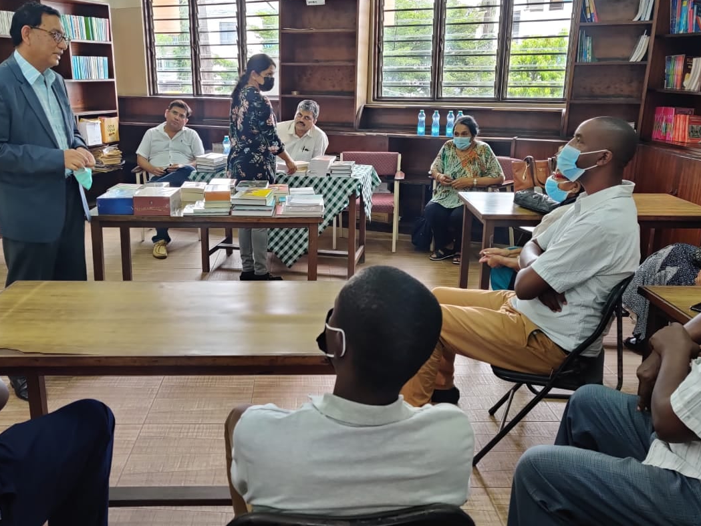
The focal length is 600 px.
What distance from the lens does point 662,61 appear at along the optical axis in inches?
200

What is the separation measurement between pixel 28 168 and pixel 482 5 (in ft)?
15.3

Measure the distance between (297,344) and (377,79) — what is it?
16.7ft

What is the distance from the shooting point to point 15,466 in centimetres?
125

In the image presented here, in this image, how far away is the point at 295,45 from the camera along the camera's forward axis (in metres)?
6.20

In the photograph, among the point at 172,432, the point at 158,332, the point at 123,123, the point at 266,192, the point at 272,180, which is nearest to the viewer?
the point at 158,332

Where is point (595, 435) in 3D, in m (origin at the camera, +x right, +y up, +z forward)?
(0.66, -0.47, 1.67)

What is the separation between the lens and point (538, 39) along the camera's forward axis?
5589 millimetres

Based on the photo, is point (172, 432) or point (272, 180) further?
point (272, 180)

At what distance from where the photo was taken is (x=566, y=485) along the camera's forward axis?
137cm

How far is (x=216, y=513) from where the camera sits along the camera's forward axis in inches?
77.5

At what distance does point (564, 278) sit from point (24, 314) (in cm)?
165

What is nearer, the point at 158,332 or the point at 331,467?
the point at 331,467

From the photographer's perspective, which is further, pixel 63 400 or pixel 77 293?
pixel 63 400

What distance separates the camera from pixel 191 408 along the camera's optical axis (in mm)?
2609

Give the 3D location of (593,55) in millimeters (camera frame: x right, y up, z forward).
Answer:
(2131, 1825, 5316)

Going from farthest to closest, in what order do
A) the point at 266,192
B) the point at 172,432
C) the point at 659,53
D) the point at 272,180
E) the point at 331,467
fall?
1. the point at 659,53
2. the point at 272,180
3. the point at 266,192
4. the point at 172,432
5. the point at 331,467

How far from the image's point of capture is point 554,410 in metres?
2.67

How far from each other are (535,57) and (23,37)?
15.0ft

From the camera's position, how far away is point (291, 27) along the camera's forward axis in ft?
20.2

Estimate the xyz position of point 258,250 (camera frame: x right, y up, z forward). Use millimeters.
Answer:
(-636, 84, 4131)

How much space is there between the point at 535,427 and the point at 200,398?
4.77 feet

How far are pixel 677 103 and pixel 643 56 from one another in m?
0.49
